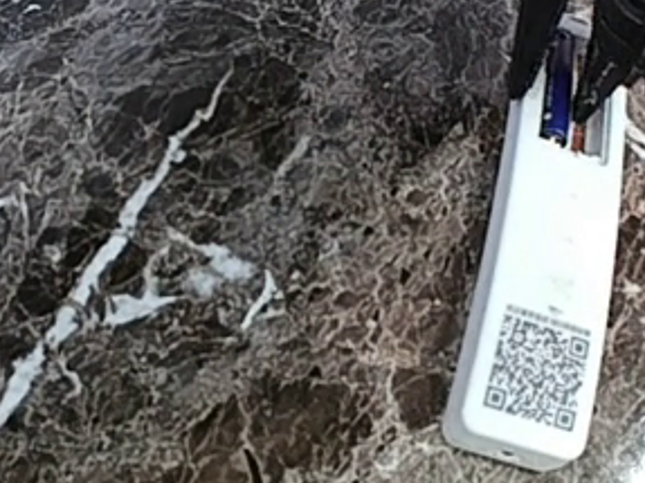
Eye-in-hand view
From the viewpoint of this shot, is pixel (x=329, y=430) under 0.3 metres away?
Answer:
Yes
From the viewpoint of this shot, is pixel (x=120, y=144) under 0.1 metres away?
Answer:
No
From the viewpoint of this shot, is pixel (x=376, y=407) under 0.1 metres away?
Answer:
No
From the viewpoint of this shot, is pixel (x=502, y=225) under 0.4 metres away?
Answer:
Yes
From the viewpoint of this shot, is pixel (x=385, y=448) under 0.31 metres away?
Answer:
Yes
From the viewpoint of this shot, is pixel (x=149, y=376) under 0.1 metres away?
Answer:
No
